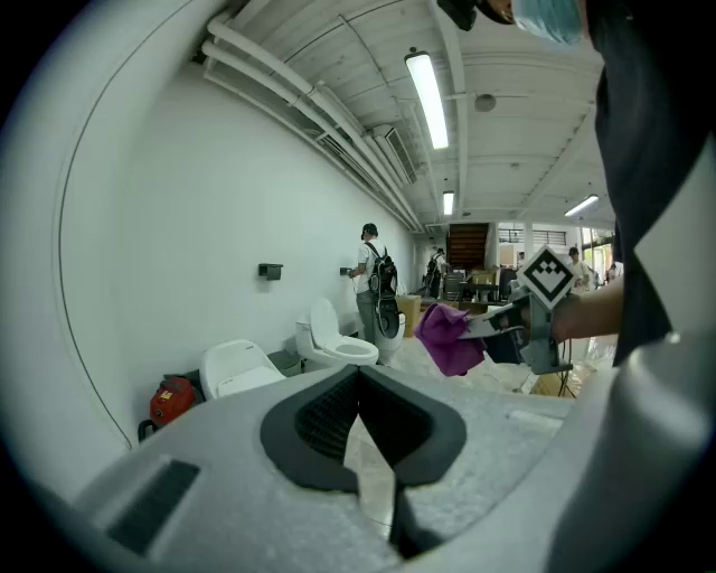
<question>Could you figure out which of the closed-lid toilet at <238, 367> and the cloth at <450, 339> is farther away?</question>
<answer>the closed-lid toilet</answer>
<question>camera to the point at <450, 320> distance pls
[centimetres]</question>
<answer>around 22.0cm</answer>
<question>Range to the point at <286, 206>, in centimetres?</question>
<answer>around 147.4cm</answer>
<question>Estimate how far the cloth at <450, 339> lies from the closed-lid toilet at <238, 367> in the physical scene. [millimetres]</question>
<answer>around 1113mm</answer>
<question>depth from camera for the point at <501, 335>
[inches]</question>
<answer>around 7.9in</answer>
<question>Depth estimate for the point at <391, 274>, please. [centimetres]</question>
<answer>around 183.2cm</answer>
